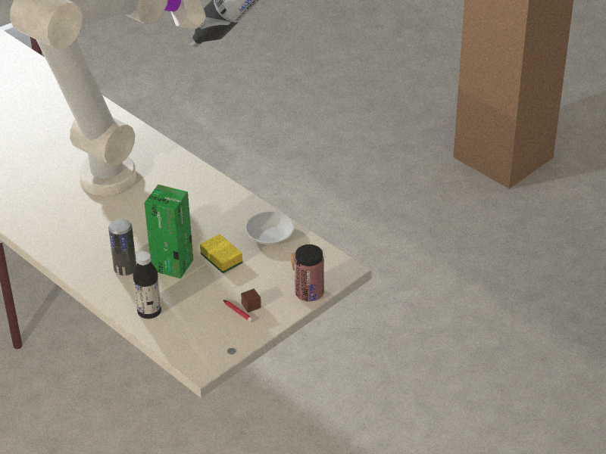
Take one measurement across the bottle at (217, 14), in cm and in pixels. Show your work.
Real size ≈ 8.6 cm
Endpoints: (207, 4), (231, 28)
Apparent size = √((231 − 207)² + (28 − 4)²) = 34 px
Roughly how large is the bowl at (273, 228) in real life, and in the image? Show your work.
Real size ≈ 11.3 cm
Endpoints: (245, 228), (293, 228)
Apparent size = 293 − 245 = 48 px
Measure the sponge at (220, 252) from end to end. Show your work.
Real size ≈ 6.7 cm
Endpoints: (211, 264), (230, 242)
Apparent size = √((230 − 211)² + (264 − 242)²) = 29 px
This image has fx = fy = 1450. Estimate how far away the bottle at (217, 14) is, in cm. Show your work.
Depth = focal length × real size ÷ apparent size = 1450 × 8.6 ÷ 34 = 366.8 cm
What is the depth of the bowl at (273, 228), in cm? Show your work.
Depth = focal length × real size ÷ apparent size = 1450 × 11.3 ÷ 48 = 341.4 cm
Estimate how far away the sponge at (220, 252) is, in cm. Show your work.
Depth = focal length × real size ÷ apparent size = 1450 × 6.7 ÷ 29 = 335.0 cm
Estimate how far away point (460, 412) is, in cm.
424.9
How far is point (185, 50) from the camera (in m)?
5.711
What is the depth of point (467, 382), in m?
4.338
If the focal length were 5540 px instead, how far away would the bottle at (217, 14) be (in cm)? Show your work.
Depth = focal length × real size ÷ apparent size = 5540 × 8.6 ÷ 34 = 1401.3 cm
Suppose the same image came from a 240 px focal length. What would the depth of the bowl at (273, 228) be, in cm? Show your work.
Depth = focal length × real size ÷ apparent size = 240 × 11.3 ÷ 48 = 56.5 cm
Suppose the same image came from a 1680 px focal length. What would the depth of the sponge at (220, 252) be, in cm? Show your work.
Depth = focal length × real size ÷ apparent size = 1680 × 6.7 ÷ 29 = 388.1 cm
